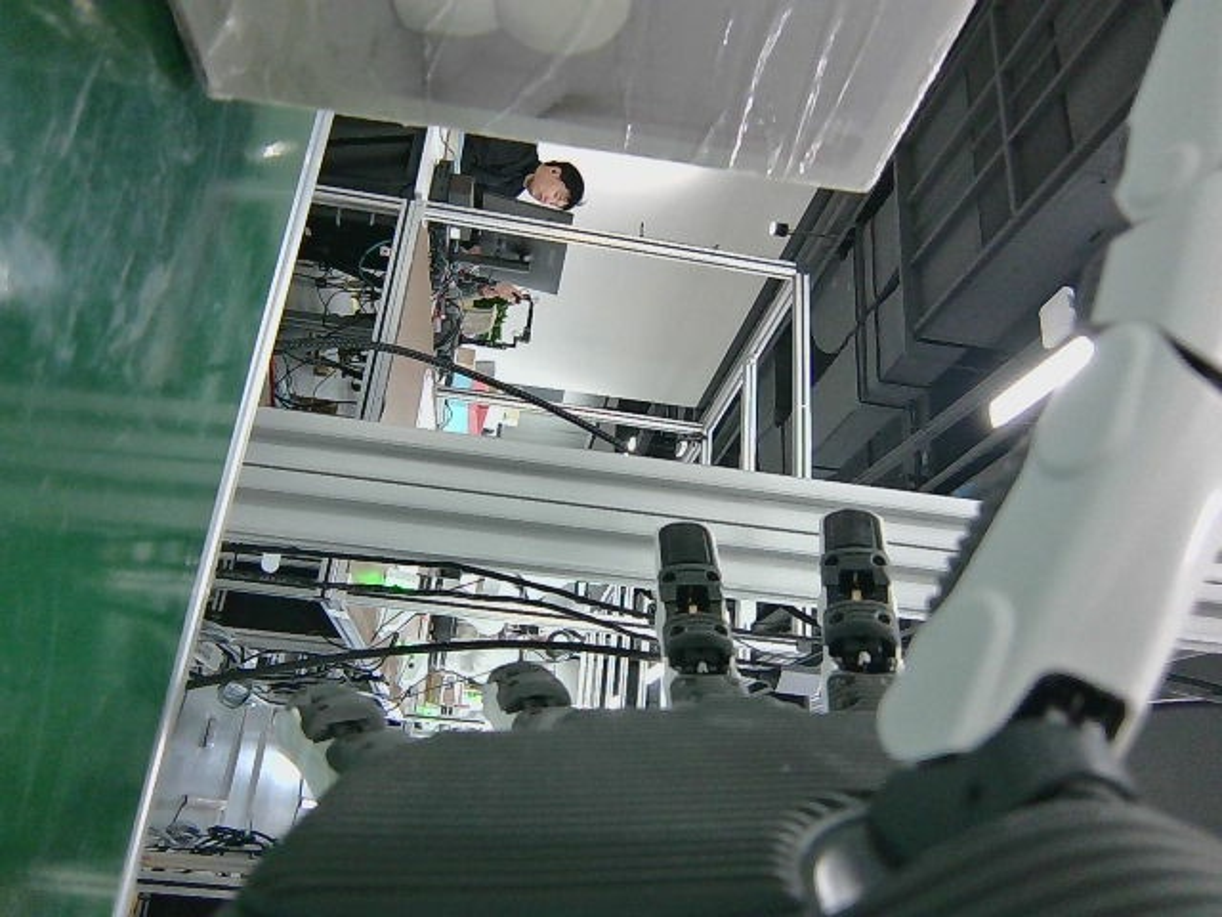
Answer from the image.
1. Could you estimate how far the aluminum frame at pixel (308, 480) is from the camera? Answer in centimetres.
41.3 cm
